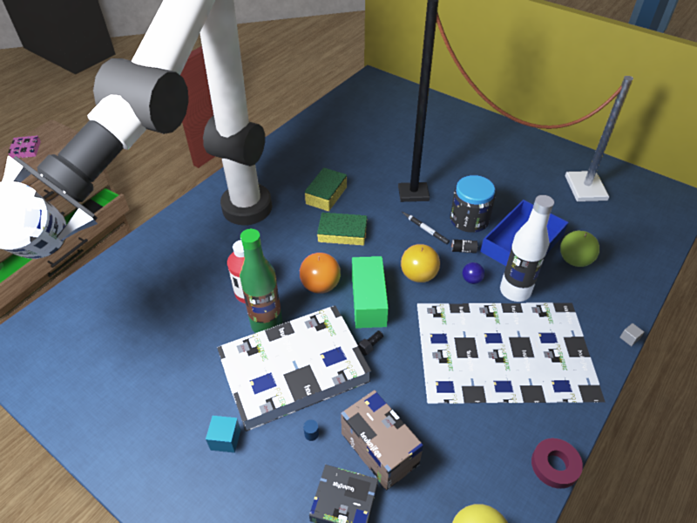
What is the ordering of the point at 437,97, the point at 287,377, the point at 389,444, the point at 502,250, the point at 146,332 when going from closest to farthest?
1. the point at 389,444
2. the point at 287,377
3. the point at 146,332
4. the point at 502,250
5. the point at 437,97

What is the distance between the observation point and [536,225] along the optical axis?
97.9 centimetres

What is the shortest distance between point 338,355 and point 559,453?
15.07 inches

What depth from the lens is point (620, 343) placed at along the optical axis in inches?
41.00

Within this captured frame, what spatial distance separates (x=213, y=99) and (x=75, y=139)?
14.21 inches

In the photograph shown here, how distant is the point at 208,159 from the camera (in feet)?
8.96

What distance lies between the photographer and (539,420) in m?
0.94

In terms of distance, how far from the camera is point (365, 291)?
1.05m

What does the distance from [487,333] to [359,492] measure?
0.38 m

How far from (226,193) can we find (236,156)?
0.17m

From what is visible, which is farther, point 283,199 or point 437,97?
point 437,97

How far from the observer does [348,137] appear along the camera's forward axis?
1466mm

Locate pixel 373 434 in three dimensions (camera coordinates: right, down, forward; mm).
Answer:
(37, 256, 852)

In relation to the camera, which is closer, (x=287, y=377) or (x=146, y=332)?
(x=287, y=377)

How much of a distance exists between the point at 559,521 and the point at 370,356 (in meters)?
1.00

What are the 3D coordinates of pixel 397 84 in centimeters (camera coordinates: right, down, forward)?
(13.9, -49.9, 163.0)

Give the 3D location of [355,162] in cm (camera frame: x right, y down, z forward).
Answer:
(1.6, -24.0, 139.7)

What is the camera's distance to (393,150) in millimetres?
1428

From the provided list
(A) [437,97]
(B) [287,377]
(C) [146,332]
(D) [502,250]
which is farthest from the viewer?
(A) [437,97]

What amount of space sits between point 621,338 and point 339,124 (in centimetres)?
85.3

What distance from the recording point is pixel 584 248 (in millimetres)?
1118

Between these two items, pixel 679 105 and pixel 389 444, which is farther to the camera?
pixel 679 105

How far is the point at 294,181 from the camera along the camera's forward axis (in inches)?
53.17
